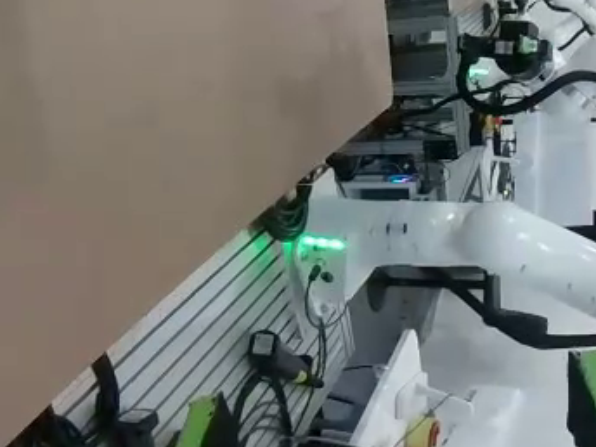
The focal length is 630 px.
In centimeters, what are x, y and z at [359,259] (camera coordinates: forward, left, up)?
(106.1, -10.3, -6.1)

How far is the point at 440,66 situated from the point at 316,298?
6.534 ft

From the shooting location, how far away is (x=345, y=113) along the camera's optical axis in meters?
0.91

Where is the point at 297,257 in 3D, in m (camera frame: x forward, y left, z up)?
(1.054, 0.002, -0.057)

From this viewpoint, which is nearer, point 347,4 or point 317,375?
point 347,4

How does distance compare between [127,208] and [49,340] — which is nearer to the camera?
[49,340]

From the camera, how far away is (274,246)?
40.22 inches

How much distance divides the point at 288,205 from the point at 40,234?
616mm

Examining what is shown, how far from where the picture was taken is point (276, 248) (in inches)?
40.50

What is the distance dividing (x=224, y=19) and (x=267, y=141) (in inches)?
6.10

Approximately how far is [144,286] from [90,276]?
6.7cm

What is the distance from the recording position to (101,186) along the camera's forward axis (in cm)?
47.0

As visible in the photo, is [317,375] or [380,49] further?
[317,375]

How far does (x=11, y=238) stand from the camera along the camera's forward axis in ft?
1.28

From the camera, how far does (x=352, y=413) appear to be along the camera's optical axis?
1.19 m

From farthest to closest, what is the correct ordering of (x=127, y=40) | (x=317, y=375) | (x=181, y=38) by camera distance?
(x=317, y=375) → (x=181, y=38) → (x=127, y=40)

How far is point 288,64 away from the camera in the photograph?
0.74 m

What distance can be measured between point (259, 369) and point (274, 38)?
0.52m

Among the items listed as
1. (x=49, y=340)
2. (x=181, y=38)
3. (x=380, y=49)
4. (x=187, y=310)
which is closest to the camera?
(x=49, y=340)

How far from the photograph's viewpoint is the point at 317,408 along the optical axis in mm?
1193

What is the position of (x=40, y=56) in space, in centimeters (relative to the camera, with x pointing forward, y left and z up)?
(40.3, 18.2, 11.3)

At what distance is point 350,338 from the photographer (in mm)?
1365

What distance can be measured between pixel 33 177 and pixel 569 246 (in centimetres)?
77.6
